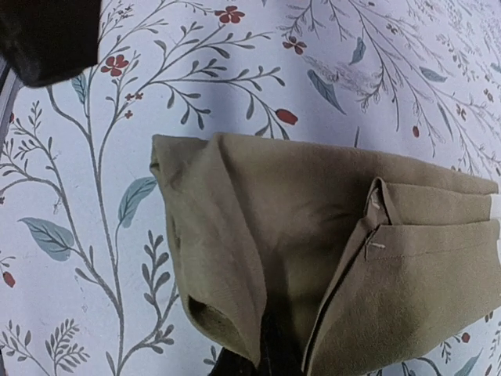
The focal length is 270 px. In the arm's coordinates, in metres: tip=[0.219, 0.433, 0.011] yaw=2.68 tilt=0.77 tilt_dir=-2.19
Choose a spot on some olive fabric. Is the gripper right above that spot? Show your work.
Olive fabric: at (365, 250)
Spot straight below the gripper: (254, 320)
Gap right in the image ≈ 0.048 m
Gap up in the image ≈ 0.026 m
Image right, in the arm's axes = (cos(yaw), sin(yaw)) = (cos(2.68), sin(2.68)) = (-0.895, 0.445)
Image up, in the arm's axes = (-sin(yaw), cos(yaw)) = (-0.445, -0.895)
Move = gap right * image right + gap up * image up = 0.048 * (-0.895, 0.445) + 0.026 * (-0.445, -0.895) = (-0.055, -0.002) m
Goal = tip + move = (0.219, 0.433) + (-0.055, -0.002) = (0.164, 0.431) m
Length of the move = sqrt((-0.055)^2 + (-0.002)^2) = 0.055 m
Lined up (within 0.02 m)? 0.055 >= 0.02, so no
